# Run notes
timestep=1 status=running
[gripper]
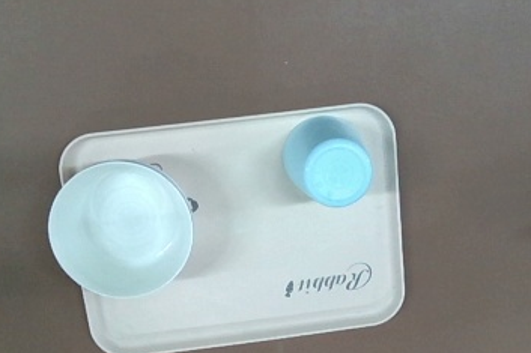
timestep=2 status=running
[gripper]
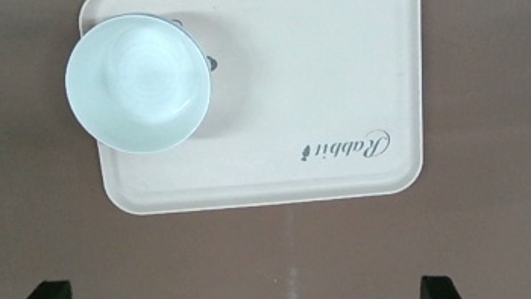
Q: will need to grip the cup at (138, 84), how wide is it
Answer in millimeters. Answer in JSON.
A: {"answer_mm": 118}
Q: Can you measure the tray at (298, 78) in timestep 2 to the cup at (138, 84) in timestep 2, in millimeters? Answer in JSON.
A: {"answer_mm": 145}
